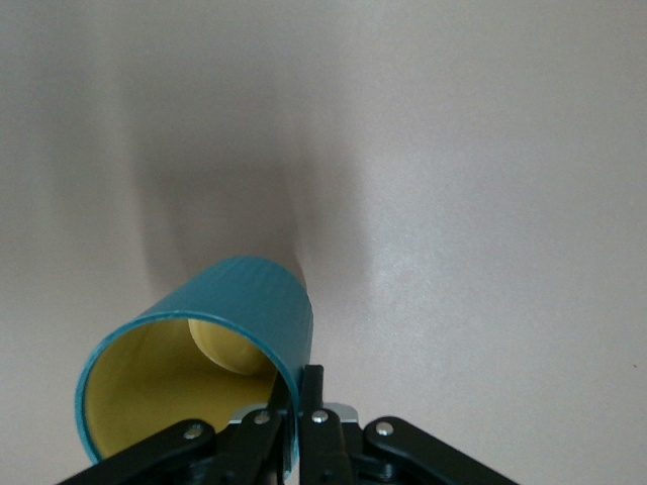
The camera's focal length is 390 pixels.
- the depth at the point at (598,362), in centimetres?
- Approximately 24.1cm.
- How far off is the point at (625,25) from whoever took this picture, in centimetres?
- Approximately 21.6cm.
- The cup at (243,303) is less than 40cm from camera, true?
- yes
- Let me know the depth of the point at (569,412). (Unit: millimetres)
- Somewhere near 246mm.
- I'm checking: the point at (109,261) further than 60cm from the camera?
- no
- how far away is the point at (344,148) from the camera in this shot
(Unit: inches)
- Its depth is about 9.0in.
